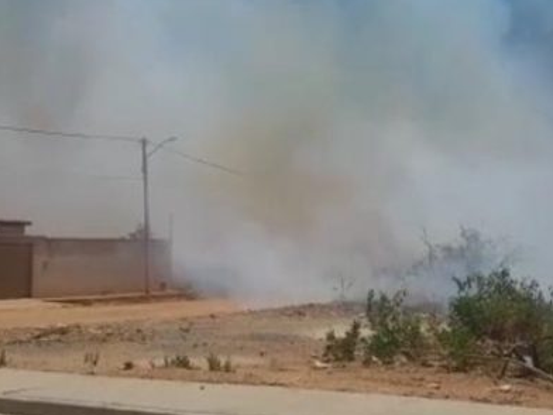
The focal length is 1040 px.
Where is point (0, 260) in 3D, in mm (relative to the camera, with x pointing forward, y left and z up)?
(38307, 9868, -1892)

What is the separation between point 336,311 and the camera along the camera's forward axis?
30802 mm

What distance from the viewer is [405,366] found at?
12991mm

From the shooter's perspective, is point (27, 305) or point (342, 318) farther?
point (27, 305)

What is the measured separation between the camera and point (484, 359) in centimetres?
1249

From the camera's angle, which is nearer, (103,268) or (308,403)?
(308,403)

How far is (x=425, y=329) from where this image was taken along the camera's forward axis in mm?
14627

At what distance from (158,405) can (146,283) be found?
3504 cm

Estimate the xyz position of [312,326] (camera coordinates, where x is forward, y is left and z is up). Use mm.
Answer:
(23939, -828, -2730)

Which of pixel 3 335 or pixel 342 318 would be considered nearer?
pixel 3 335

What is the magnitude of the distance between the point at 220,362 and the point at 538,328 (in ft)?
13.6

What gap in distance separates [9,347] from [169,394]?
7.95 metres

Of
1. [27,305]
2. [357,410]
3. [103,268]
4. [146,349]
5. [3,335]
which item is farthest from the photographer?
[103,268]

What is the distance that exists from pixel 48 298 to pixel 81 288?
8.40 feet

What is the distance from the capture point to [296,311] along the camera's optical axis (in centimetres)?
3051

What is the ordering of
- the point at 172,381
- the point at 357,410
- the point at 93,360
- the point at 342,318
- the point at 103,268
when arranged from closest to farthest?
the point at 357,410 < the point at 172,381 < the point at 93,360 < the point at 342,318 < the point at 103,268

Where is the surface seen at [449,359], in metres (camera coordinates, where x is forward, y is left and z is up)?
(12.76, -2.13, -1.87)

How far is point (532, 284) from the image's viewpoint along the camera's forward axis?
1478cm

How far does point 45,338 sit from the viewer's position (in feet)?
66.8

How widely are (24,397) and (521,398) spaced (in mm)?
4843

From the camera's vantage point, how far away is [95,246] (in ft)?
139

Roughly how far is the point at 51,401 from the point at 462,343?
494cm

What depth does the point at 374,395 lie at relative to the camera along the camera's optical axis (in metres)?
10.1
